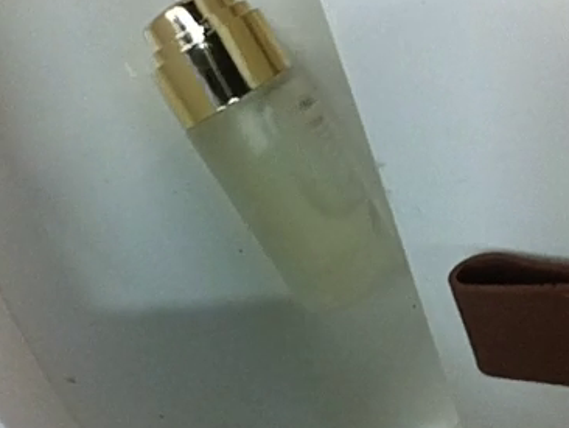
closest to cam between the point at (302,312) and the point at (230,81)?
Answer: The nearer one is the point at (230,81).
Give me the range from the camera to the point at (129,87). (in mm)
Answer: Maybe 165 mm.
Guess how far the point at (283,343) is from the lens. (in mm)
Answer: Around 192 mm.
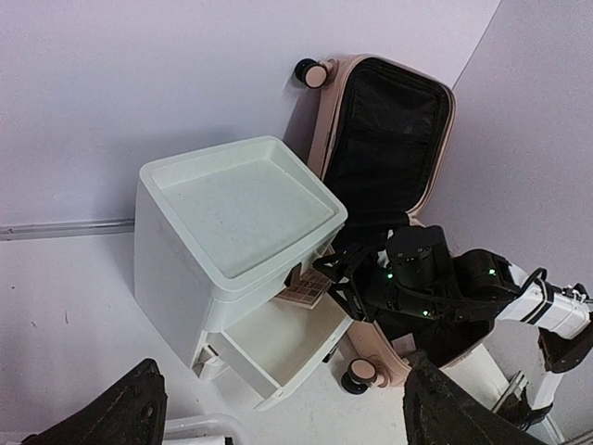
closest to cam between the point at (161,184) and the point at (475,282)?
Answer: The nearer one is the point at (475,282).
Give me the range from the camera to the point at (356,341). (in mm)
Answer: Maybe 563 mm.
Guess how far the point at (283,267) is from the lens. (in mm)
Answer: Around 377 mm.
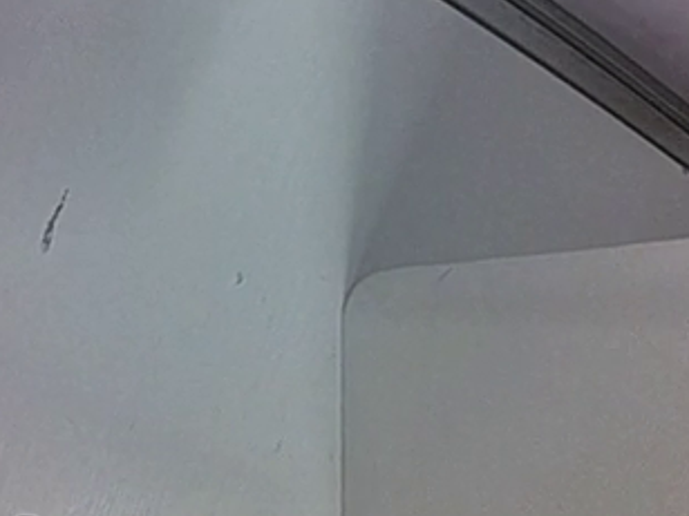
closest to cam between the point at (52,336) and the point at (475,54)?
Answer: The nearer one is the point at (52,336).
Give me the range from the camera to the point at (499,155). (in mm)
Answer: Maybe 387 mm.
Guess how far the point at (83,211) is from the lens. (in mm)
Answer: Around 299 mm.
